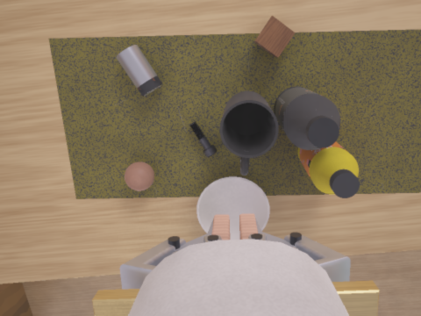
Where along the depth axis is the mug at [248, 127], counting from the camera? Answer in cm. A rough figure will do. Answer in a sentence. In this image, the depth of the mug at [248, 127] is roughly 49 centimetres.
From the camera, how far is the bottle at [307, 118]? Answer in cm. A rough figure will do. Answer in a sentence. The bottle at [307, 118] lies at roughly 34 centimetres from the camera.
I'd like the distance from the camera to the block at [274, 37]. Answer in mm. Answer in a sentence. The estimated depth of the block at [274, 37] from the camera is 420 millimetres.
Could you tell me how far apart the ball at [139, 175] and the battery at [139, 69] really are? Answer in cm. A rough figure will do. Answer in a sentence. distance from the ball at [139, 175] to the battery at [139, 69] is roughly 15 centimetres
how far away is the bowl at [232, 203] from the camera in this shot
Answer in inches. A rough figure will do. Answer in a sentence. The bowl at [232, 203] appears at a camera distance of 21 inches.
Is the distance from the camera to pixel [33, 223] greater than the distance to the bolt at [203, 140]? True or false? True
